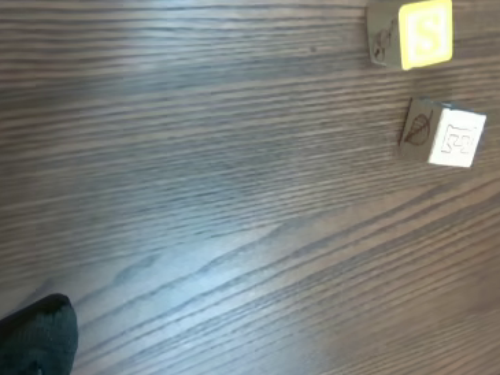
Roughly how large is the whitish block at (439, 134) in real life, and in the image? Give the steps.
True size: about 4.0 cm
Endpoints: (405, 125), (477, 144)
Apparent size = sqrt((477 - 405)^2 + (144 - 125)^2) = 74 px
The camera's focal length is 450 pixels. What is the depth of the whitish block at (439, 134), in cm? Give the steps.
Distance = focal length * true size / apparent size = 450 * 4.0 / 74 = 24.3 cm
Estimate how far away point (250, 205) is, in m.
0.24
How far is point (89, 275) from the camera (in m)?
0.22
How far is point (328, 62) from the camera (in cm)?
22.9
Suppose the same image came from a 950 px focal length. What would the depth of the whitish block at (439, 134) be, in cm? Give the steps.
Distance = focal length * true size / apparent size = 950 * 4.0 / 74 = 51.4 cm
